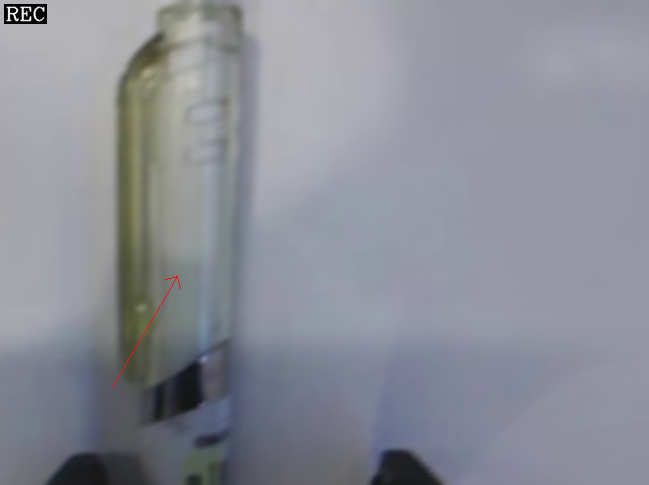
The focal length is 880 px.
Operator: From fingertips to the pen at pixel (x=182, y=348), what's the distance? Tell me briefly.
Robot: 0.021 m away.
